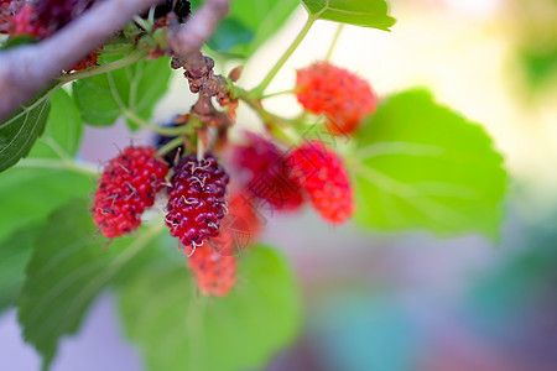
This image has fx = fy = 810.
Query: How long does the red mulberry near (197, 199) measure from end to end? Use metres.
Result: Around 0.023 m long.
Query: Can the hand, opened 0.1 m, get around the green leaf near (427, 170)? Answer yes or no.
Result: Yes.
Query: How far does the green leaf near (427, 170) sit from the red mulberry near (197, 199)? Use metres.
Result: That's roughly 0.093 m.
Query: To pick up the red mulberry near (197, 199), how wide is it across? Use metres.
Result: Looks like 0.014 m.
